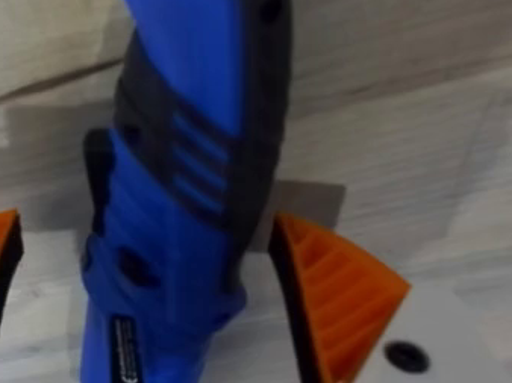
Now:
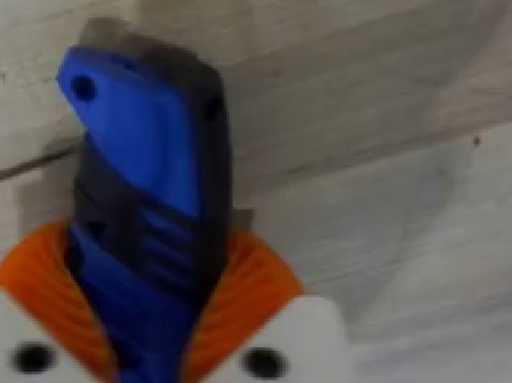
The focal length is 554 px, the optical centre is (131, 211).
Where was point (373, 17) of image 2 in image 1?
out of view
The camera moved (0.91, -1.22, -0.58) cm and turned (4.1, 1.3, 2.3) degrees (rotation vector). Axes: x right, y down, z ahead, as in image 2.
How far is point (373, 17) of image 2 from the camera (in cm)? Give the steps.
In image 1: out of view, so can't triangulate
Depth by eye ≈ 13.4 cm
